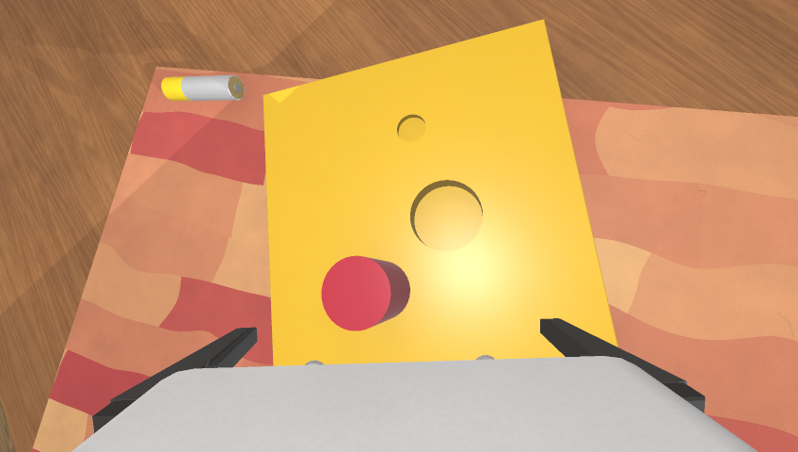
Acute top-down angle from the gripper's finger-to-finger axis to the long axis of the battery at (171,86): 9°
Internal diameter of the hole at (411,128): 0.7 inches
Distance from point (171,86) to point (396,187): 8.3 inches
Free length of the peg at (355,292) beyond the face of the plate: 1.7 inches
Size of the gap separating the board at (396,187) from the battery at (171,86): 1.4 inches
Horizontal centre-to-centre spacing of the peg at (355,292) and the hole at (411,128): 4.0 inches
